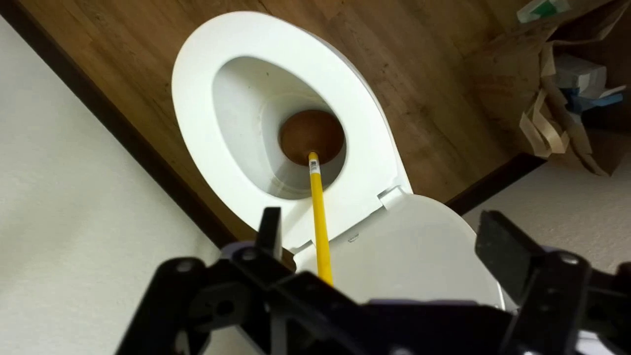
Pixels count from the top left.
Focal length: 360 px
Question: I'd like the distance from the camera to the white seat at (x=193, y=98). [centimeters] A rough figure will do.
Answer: 67 cm

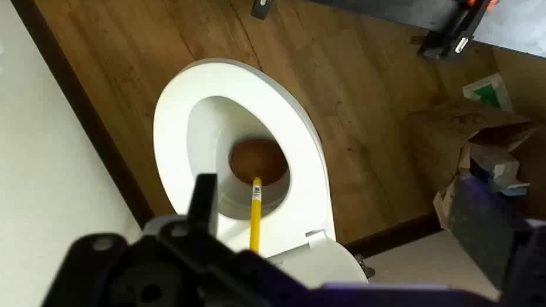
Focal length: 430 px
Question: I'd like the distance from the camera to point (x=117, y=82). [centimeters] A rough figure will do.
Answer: 134 cm

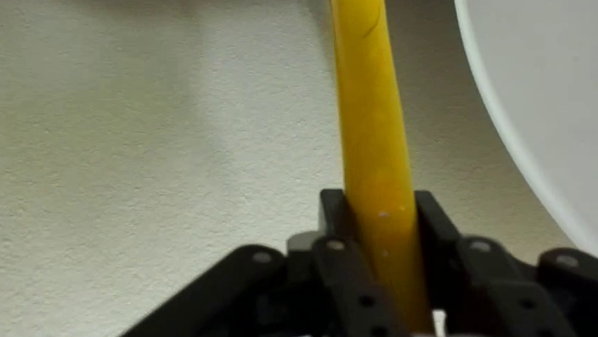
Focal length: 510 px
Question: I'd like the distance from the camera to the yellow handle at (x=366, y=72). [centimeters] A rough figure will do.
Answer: 17 cm

